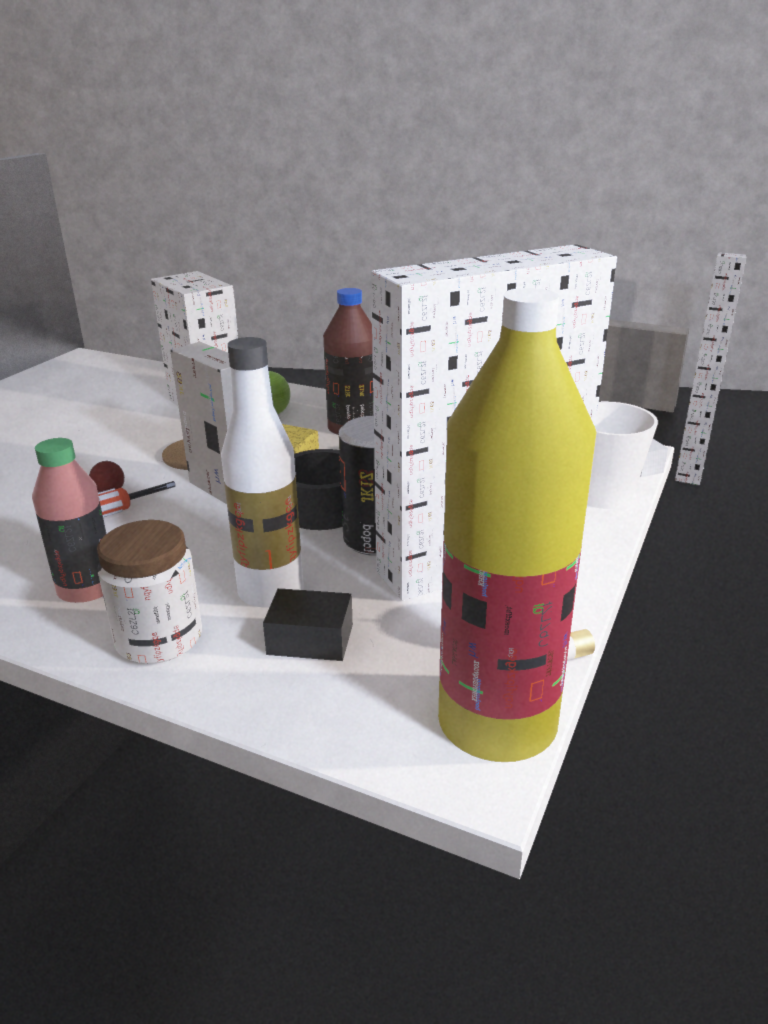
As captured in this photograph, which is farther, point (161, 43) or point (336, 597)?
point (161, 43)

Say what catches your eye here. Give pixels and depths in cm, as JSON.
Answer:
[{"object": "bottle", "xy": [513, 538], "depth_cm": 47.5}]

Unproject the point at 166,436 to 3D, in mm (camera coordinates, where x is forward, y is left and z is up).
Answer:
(1042, 277, 96)

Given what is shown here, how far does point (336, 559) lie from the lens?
2.589 ft

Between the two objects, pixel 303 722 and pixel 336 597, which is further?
pixel 336 597

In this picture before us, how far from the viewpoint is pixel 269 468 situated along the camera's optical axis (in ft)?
2.160

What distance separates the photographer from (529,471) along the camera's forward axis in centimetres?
45.3

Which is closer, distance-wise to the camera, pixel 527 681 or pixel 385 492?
pixel 527 681

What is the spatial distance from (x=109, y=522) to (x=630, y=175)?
275.6 centimetres

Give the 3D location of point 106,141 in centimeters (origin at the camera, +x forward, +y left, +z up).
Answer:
(325.4, 110.3, 147.3)

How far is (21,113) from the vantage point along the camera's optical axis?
3.255 metres

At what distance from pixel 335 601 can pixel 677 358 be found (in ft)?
8.800

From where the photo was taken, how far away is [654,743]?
1.661 meters

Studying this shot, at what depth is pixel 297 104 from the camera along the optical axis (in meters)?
3.072

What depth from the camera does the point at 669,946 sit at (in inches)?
50.77

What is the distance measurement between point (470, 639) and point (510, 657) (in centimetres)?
2.7

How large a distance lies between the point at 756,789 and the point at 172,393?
128.9 cm

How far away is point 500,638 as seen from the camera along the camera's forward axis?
1.681 ft
